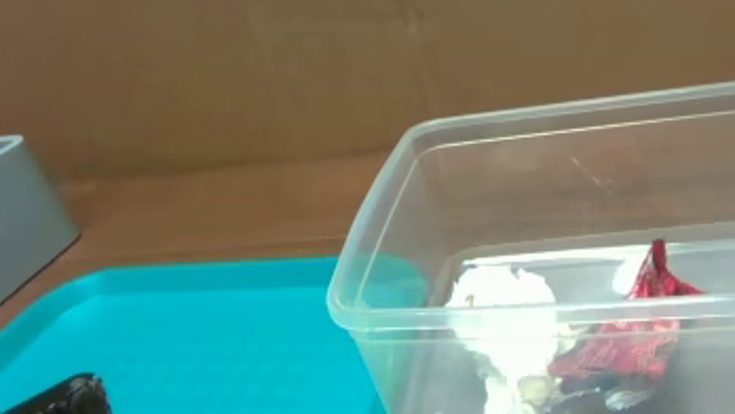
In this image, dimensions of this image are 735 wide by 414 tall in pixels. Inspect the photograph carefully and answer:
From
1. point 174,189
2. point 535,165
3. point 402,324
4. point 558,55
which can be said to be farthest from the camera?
point 174,189

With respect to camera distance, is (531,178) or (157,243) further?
(157,243)

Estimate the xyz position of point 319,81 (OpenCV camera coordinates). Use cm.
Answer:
(-4.3, -12.0, 65.2)

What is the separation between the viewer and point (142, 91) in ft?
2.357

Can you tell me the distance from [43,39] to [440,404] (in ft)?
2.011

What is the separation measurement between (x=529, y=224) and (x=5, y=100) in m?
0.618

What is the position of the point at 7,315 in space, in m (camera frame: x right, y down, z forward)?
(-0.280, 0.084, 0.572)

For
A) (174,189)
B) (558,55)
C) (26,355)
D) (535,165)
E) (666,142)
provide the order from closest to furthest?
1. (666,142)
2. (535,165)
3. (26,355)
4. (558,55)
5. (174,189)

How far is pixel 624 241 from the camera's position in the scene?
1.374ft

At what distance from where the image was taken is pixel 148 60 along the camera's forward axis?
69.6 cm

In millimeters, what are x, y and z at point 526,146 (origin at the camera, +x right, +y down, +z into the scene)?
(95, -36, 399)

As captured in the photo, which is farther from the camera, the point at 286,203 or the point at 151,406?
the point at 286,203

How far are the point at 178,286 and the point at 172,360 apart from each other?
0.272ft

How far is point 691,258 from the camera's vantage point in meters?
0.396

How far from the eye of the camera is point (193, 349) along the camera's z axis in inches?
18.06

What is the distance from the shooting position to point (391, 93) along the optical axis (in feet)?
2.091

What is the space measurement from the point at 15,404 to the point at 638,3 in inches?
20.87

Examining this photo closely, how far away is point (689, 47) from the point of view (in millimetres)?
536

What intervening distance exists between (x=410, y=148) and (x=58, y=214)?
1.315 feet

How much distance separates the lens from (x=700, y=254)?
1.304 feet

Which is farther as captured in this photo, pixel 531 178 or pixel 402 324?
pixel 531 178

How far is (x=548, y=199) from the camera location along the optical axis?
0.417 metres

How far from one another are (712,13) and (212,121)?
48.0cm
